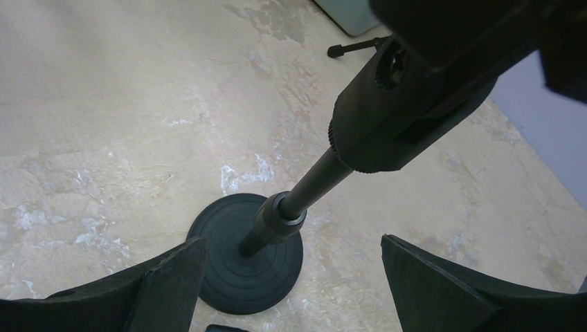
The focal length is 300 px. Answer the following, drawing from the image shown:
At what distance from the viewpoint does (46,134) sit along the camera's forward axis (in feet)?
0.890

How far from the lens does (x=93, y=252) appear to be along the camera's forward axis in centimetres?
24.8

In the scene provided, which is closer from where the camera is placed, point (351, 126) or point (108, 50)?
point (351, 126)

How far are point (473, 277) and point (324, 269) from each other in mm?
229

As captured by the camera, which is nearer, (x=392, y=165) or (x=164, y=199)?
(x=392, y=165)

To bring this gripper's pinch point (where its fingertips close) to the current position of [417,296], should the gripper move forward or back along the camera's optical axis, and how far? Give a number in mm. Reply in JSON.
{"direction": "back", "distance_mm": 43}

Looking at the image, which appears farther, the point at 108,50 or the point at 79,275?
the point at 108,50

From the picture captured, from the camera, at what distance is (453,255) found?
0.357 m

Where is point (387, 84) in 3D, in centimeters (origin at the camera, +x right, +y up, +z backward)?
(1.9, 1.8, -6.3)

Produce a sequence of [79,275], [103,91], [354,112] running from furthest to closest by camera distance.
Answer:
1. [103,91]
2. [79,275]
3. [354,112]

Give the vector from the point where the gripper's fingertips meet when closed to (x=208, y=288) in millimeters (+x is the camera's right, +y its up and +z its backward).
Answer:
(-75, -65, -107)

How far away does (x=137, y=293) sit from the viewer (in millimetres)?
80

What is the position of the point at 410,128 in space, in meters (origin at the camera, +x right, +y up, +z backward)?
(0.024, 0.009, -0.064)

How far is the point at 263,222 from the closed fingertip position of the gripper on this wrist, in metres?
0.026

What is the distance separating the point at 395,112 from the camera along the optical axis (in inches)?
2.43

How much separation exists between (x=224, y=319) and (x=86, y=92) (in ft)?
0.848

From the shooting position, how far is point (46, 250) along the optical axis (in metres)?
0.239

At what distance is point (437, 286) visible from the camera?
90 mm

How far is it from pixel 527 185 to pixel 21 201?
611 millimetres

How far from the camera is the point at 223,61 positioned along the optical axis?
0.364 metres

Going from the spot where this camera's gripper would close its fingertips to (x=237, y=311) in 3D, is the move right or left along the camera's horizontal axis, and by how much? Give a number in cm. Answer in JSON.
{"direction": "left", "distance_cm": 5.0}

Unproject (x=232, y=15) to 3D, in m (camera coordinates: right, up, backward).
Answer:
(-0.088, 0.206, -0.398)

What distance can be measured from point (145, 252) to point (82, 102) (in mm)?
164

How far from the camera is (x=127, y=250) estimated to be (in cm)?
25.6

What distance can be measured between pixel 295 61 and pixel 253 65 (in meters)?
0.060

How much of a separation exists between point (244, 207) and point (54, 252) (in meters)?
0.156

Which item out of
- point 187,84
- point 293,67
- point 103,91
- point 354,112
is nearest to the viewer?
point 354,112
